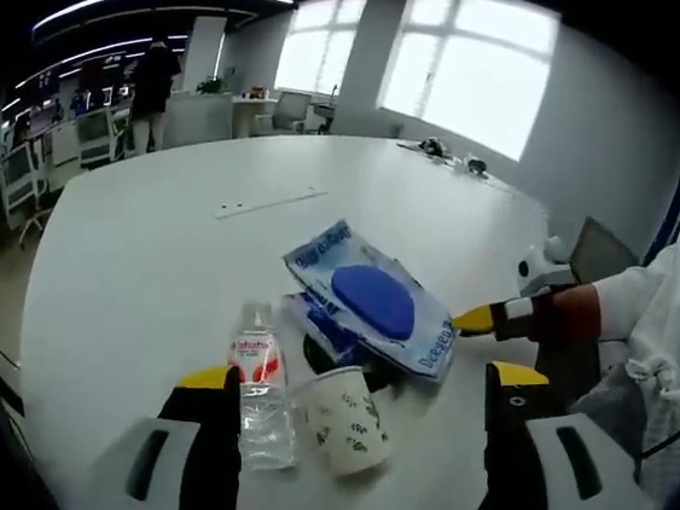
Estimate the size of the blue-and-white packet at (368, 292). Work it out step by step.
Physical span ~ 21.0 cm
Opposite edges: (304, 245), (450, 354)
Apparent span = sqrt((450 - 304)**2 + (354 - 245)**2) = 182 px
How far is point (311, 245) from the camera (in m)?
0.303
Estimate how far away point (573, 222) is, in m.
1.694
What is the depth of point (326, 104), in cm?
292.3
